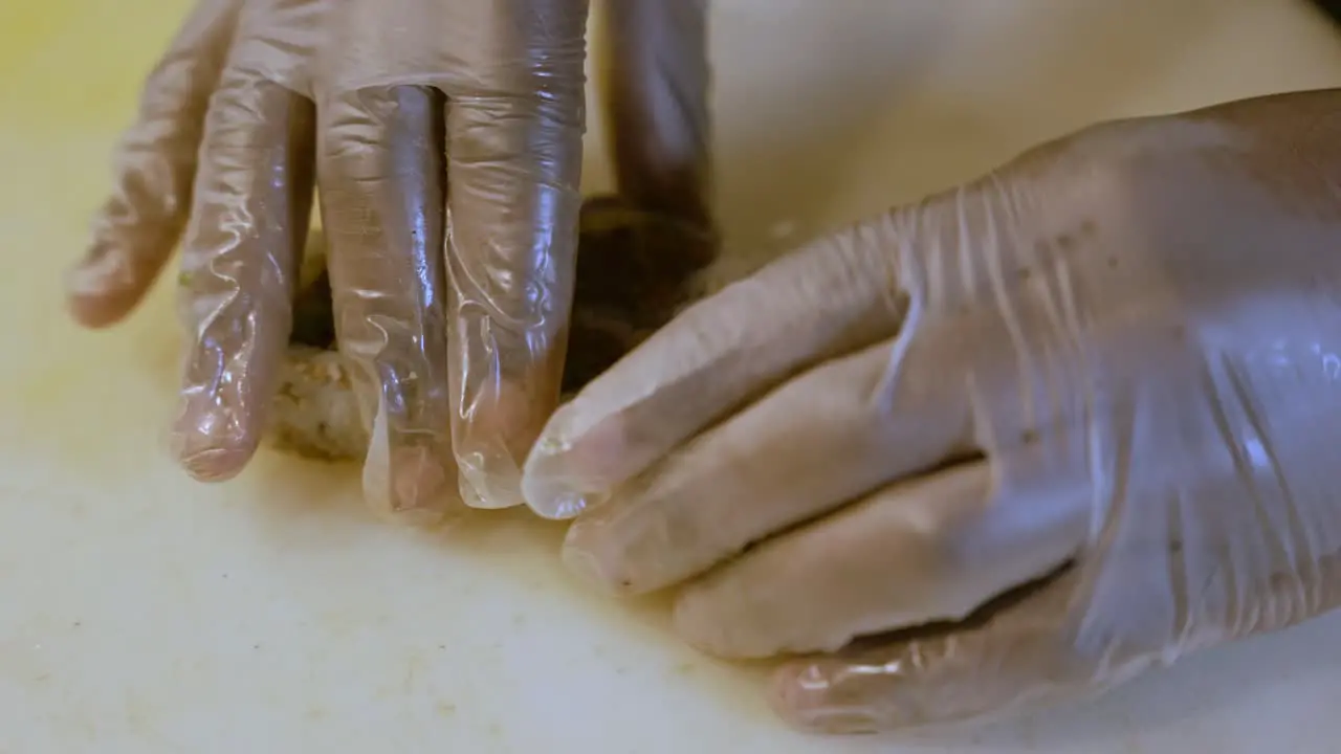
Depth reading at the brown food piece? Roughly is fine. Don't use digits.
thirty-one centimetres

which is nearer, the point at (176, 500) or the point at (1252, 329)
the point at (1252, 329)

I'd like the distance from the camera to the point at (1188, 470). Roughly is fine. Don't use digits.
twenty-five centimetres

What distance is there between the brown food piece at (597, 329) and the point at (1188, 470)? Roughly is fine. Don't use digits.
eleven centimetres

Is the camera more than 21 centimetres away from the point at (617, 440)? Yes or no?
yes

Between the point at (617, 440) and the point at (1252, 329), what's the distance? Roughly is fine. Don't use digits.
ten centimetres

